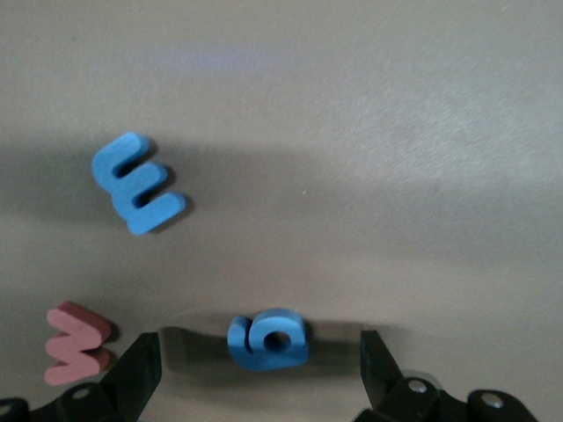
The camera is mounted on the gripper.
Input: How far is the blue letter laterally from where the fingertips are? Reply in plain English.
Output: The TCP must translate sideways to align with the blue letter, by 0.4 centimetres to the right.
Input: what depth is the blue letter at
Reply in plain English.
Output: The camera is separated from the blue letter by 14.8 centimetres.
